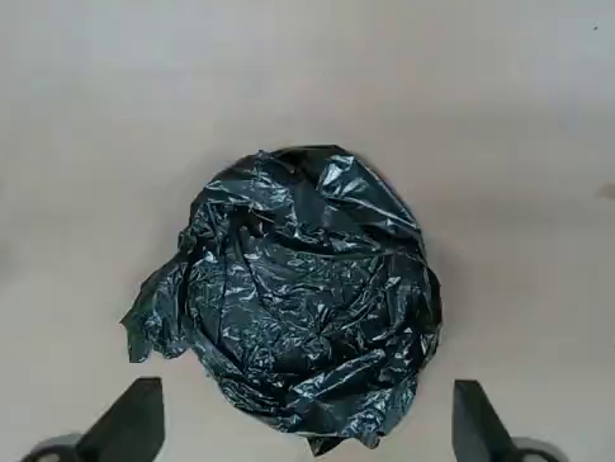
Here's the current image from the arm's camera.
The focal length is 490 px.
- From the viewpoint of this shot, is the spot at (x=43, y=80) under 400 mm away?
1) Yes 2) No
- 2)
- From the viewpoint of this shot, is the spot at (x=379, y=188) under 300 mm away?
1) Yes 2) No
- 2)
- From the viewpoint of this shot, is the spot at (x=553, y=236) under 200 mm away?
1) No 2) Yes
- 1)
